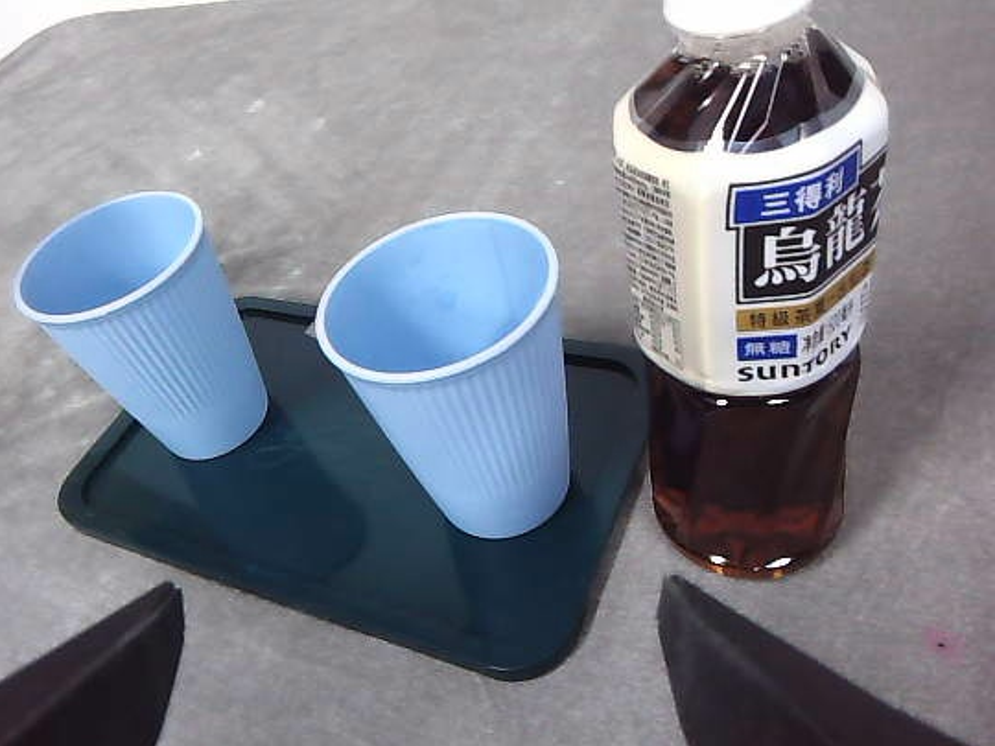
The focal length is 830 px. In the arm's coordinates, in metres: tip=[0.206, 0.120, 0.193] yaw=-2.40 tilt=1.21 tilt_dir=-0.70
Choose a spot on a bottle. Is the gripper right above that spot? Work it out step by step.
Bottle: at (750, 139)
Where the gripper would land: below the picture
Offset right in the picture ≈ 0.073 m
Offset up in the picture ≈ 0.099 m
Picture right, in the arm's axes = (cos(yaw), sin(yaw)) = (cos(-2.40), sin(-2.40)) = (-0.737, -0.675)
Picture up, in the arm's axes = (-sin(yaw), cos(yaw)) = (0.675, -0.737)
Move = offset right · picture right + offset up · picture up = 0.073 · (-0.737, -0.675) + 0.099 · (0.675, -0.737) = (0.013, -0.122) m
Goal = tip + move = (0.206, 0.120) + (0.013, -0.122) = (0.219, -0.002) m
Length of the move = √(0.013² + (-0.122)²) = 0.123 m
Lined up (within 0.02 m)? 0.123 ≥ 0.02, so no
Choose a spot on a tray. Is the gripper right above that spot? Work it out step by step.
Tray: at (308, 520)
Where the gripper would land: below the picture
Offset right in the picture ≈ -0.102 m
Offset up in the picture ≈ 0.158 m
Picture right, in the arm's axes = (cos(yaw), sin(yaw)) = (cos(-2.40), sin(-2.40)) = (-0.737, -0.675)
Picture up, in the arm's axes = (-sin(yaw), cos(yaw)) = (0.675, -0.737)
Move = offset right · picture right + offset up · picture up = -0.102 · (-0.737, -0.675) + 0.158 · (0.675, -0.737) = (0.182, -0.048) m
Goal = tip + move = (0.206, 0.120) + (0.182, -0.048) = (0.388, 0.072) m
Length of the move = √(0.182² + (-0.048)²) = 0.188 m
Lined up (within 0.02 m)? 0.188 ≥ 0.02, so no
